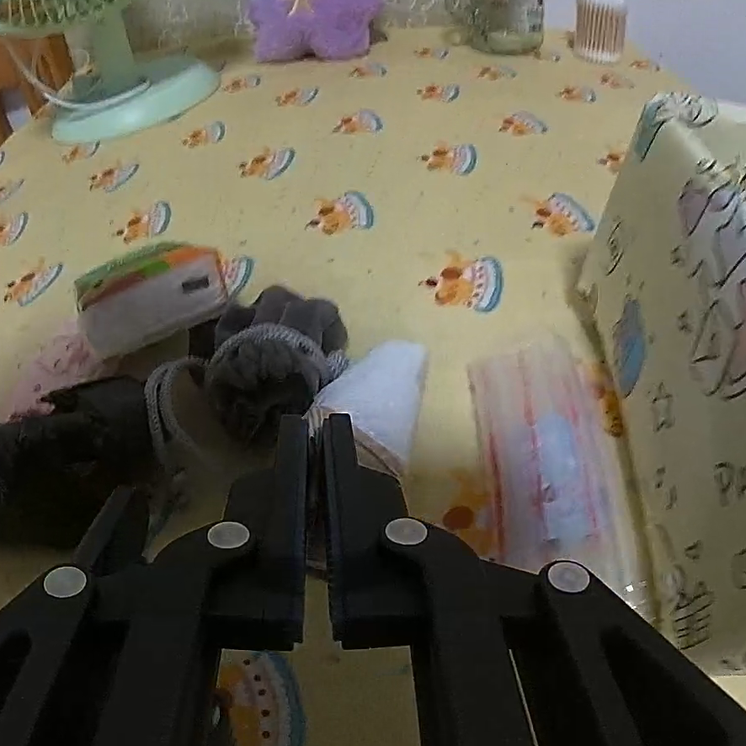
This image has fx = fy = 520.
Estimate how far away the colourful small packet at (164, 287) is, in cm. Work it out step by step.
Physical size ≈ 5.4 cm
Edge pixels: (79, 324), (220, 264)
Apparent size = sqrt((220 - 79)^2 + (324 - 264)^2) = 153 px
Distance = focal length * physical size / apparent size = 520 * 5.4 / 153 = 18.4 cm
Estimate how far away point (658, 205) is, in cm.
12.2
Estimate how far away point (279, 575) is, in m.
0.073
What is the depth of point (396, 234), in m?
0.253
